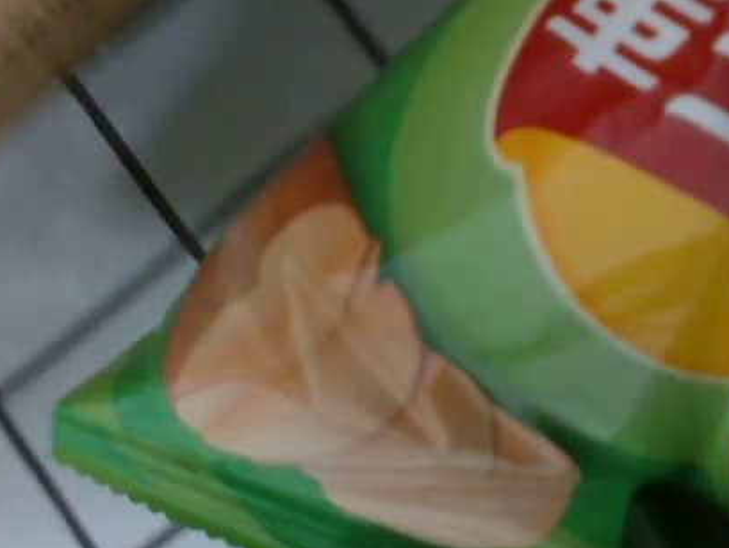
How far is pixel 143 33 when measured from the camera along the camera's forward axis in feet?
0.720

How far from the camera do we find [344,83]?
0.705ft

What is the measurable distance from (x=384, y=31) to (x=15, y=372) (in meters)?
0.101

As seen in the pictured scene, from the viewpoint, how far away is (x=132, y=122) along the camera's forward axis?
218 mm

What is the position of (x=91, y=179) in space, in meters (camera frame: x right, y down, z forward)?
(-0.055, -0.019, 0.217)

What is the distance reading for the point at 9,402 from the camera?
214 millimetres

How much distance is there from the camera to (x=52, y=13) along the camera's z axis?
0.190 m

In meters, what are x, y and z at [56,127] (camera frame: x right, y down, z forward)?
(-0.063, -0.030, 0.219)

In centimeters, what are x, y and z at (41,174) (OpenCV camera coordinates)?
(-6.6, -2.0, 21.8)

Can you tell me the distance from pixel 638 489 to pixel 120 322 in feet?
0.423

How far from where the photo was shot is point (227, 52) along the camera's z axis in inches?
8.57

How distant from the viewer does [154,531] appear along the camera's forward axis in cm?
20.8

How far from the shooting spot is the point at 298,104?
0.215m

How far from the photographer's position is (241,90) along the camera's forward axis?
0.217 meters
